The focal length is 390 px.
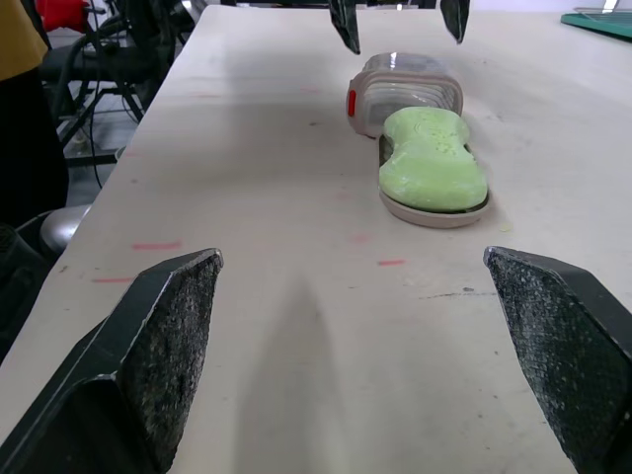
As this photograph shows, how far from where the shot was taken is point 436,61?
0.853ft

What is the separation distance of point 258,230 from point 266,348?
0.207ft

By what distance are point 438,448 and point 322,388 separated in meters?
0.034

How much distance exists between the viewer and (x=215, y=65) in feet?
1.293

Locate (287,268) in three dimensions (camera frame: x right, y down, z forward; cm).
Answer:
(-1.1, 1.2, 15.1)

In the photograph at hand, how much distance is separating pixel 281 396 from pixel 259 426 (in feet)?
0.033

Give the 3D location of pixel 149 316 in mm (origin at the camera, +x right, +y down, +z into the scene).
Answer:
(-28, 13, 64)

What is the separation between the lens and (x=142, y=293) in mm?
69

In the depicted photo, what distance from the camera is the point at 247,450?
0.316 ft

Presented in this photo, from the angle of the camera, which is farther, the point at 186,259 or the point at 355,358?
the point at 355,358

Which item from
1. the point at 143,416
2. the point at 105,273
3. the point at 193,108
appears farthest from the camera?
the point at 193,108

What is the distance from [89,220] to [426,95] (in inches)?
7.80

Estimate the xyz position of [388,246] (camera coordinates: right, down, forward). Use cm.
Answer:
(3.1, 0.4, 16.5)

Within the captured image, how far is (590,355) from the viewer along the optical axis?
0.064 metres

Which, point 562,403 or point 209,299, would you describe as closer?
point 562,403

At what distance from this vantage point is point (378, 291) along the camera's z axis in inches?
5.60

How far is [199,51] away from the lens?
44.2 cm

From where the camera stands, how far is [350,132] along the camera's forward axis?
266 millimetres

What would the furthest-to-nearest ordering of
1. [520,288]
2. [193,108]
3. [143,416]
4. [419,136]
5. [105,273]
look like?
[193,108], [419,136], [105,273], [520,288], [143,416]

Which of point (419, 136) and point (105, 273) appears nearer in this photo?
point (105, 273)

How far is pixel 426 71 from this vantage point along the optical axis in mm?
235

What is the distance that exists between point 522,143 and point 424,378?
8.51 inches
